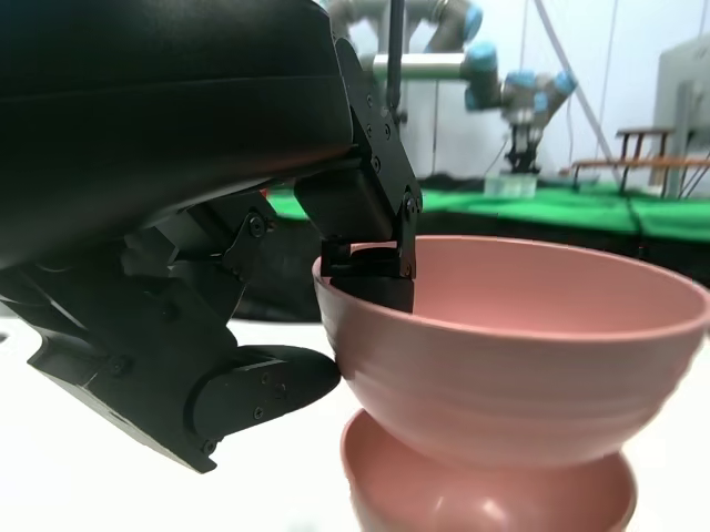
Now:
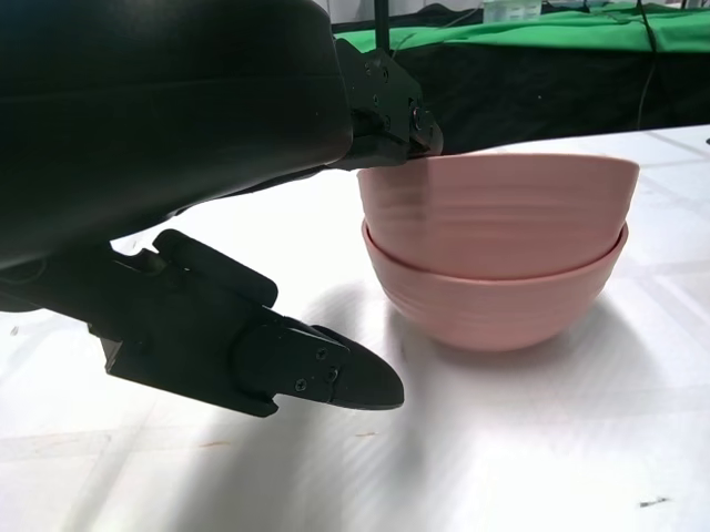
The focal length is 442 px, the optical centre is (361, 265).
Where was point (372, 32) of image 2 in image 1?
hidden
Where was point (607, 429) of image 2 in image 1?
out of view
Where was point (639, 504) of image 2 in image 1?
out of view
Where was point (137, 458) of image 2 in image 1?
out of view
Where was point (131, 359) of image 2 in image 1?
on the gripper
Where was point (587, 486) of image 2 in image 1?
out of view
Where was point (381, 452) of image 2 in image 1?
out of view
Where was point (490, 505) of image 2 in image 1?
out of view
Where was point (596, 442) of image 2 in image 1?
out of view
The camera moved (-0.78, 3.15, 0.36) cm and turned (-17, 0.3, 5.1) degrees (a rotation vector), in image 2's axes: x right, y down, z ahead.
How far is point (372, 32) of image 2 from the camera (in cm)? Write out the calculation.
In image 1: hidden, so can't triangulate
Estimated depth: about 85.1 cm
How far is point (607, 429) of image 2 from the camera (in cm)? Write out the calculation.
In image 1: out of view, so can't triangulate
Estimated depth: about 16.5 cm
